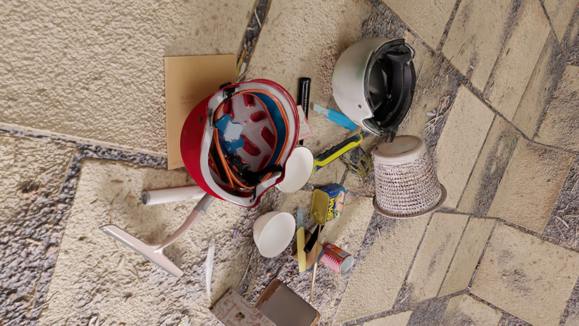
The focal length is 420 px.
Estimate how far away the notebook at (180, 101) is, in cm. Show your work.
Edges: (180, 56), (183, 166)
Physical size parallel to the image plane ≈ 21.1 cm
Size in pixels = √((183 - 180)² + (166 - 56)²) = 110 px
Depth = focal length × physical size / size in pixels = 420 × 21.1 / 110 = 80.6 cm
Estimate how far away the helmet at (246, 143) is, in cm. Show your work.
Edges: (248, 80), (248, 208)
Physical size parallel to the image plane ≈ 23.7 cm
Size in pixels = 208 - 80 = 128 px
Depth = focal length × physical size / size in pixels = 420 × 23.7 / 128 = 77.8 cm
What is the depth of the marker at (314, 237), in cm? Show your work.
Edges: (321, 225), (306, 253)
Physical size parallel to the image plane ≈ 8.9 cm
Size in pixels = √((321 - 306)² + (253 - 225)²) = 32 px
Depth = focal length × physical size / size in pixels = 420 × 8.9 / 32 = 116.8 cm
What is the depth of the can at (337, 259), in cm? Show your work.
Edges: (322, 248), (351, 267)
Physical size parallel to the image plane ≈ 10.6 cm
Size in pixels = √((351 - 322)² + (267 - 248)²) = 35 px
Depth = focal length × physical size / size in pixels = 420 × 10.6 / 35 = 127.2 cm
